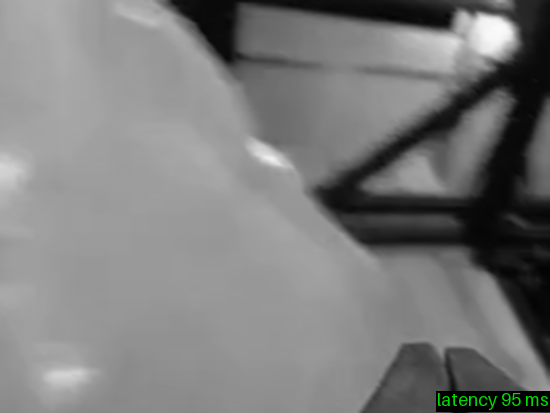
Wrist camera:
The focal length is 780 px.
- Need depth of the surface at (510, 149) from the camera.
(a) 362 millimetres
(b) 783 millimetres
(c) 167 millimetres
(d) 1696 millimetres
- b
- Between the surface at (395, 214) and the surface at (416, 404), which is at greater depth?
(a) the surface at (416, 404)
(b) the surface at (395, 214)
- b
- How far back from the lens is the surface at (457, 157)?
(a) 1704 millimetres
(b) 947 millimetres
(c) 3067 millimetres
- b
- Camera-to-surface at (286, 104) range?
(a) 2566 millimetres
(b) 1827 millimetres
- a
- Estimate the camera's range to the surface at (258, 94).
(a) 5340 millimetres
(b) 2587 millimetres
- b
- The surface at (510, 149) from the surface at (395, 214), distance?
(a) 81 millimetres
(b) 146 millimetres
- b
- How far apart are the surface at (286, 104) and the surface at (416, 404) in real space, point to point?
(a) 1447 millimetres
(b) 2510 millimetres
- b
